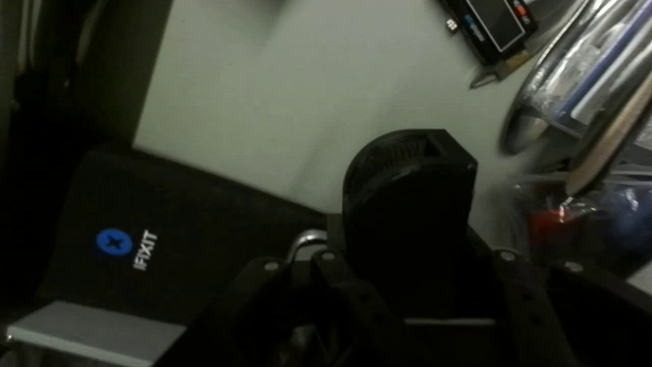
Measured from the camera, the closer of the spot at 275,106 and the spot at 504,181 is the spot at 275,106.
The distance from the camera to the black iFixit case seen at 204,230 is 9.8 inches.
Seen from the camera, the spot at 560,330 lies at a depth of 3.4 inches.
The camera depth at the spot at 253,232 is 10.0 inches.
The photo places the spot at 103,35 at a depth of 8.0 inches.
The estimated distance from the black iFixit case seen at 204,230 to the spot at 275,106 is 3.8 inches.
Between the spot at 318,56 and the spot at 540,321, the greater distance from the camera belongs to the spot at 318,56.
